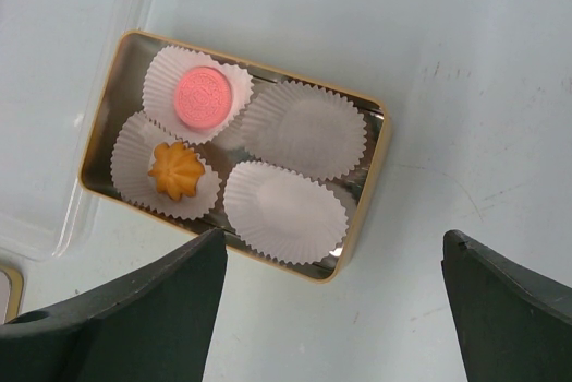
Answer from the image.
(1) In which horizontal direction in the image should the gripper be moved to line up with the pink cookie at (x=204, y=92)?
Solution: left
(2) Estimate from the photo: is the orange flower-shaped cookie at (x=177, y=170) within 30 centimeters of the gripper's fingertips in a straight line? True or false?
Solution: true
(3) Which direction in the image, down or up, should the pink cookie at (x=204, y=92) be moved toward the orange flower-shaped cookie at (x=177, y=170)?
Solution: down
